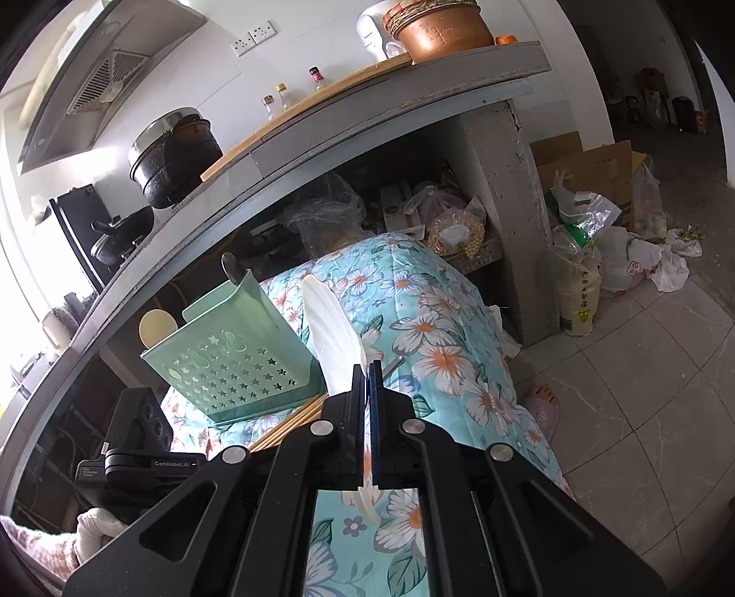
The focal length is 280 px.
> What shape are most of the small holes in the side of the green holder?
Most of the small holes are star-shaped.
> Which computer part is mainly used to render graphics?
The GPU
> Which has the larger depth value, the dark handle at <230, 267> or the white rice paddle at <326, 322>? Tell me briefly.
The dark handle.
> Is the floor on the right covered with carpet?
No, the floor there is tiled.
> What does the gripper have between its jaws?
It has a white, smooth, elongated utensil-like object between its jaws.
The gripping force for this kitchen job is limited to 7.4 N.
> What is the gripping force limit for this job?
The gripping force limit is 7.4 N.
> The pale round utensil at <156, 326> or the box at <593, 184>: which one is nearer the camera? Tell me briefly.
That's the pale round utensil.
